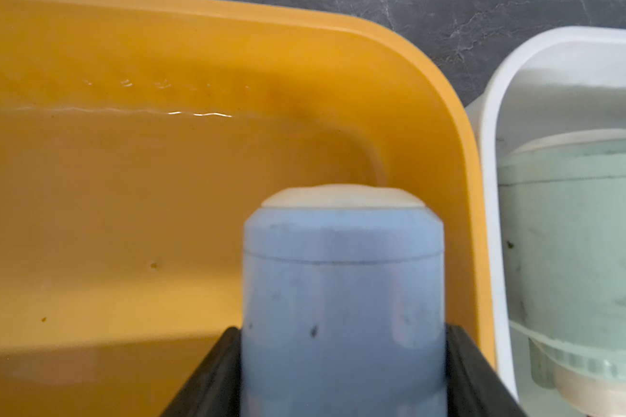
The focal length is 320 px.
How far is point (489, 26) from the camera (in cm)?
20.0
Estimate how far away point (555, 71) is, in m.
0.145
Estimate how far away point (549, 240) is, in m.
0.102
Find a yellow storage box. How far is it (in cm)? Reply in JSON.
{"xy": [174, 7], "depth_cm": 9.9}
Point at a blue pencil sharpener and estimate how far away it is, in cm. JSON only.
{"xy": [342, 266], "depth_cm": 6.8}
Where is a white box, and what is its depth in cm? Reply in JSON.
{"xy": [621, 43], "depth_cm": 13.3}
